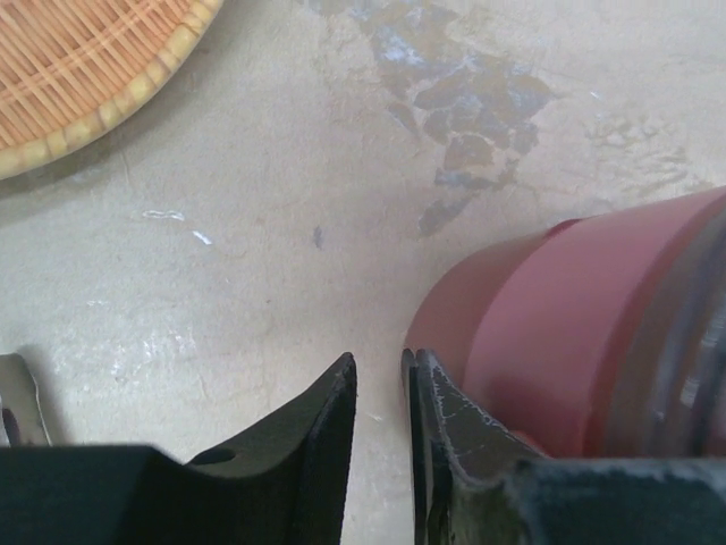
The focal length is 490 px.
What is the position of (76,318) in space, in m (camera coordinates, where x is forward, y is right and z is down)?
(0.227, -0.124, 0.020)

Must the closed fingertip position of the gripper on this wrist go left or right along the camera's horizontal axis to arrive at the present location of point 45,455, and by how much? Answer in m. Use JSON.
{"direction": "left", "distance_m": 0.030}

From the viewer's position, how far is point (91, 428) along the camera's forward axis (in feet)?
0.742

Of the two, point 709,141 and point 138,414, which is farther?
point 709,141

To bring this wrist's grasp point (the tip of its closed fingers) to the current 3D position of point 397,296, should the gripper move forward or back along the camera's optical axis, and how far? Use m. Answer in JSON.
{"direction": "forward", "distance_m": 0.105}

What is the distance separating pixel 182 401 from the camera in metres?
0.233

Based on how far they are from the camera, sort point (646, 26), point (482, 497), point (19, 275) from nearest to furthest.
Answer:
point (482, 497) < point (19, 275) < point (646, 26)

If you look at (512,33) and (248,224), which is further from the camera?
(512,33)

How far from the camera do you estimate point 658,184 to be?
0.938ft

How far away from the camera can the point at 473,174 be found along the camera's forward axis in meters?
0.263

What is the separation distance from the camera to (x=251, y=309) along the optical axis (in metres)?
0.240

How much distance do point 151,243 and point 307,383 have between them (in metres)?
0.097

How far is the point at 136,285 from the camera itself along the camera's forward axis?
0.232m

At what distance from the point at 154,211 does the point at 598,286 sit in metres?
0.195

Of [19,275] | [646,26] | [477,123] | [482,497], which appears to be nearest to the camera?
[482,497]

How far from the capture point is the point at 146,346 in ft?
0.760

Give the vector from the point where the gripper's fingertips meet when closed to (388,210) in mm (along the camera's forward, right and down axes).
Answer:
(106, 5, -57)

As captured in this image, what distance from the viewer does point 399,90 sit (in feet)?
0.845

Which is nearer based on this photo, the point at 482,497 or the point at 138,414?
the point at 482,497

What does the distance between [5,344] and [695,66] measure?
0.408 m

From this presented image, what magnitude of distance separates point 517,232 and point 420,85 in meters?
0.096

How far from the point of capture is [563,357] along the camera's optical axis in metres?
0.120

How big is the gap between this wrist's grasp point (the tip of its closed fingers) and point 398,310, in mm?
105

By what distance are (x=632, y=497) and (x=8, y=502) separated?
4.1cm

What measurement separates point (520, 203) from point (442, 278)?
0.211ft

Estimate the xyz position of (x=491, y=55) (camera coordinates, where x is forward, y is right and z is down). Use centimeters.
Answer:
(26.8, 7.3, -12.2)

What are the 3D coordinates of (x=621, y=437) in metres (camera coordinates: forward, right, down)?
(0.096, 0.054, 0.034)
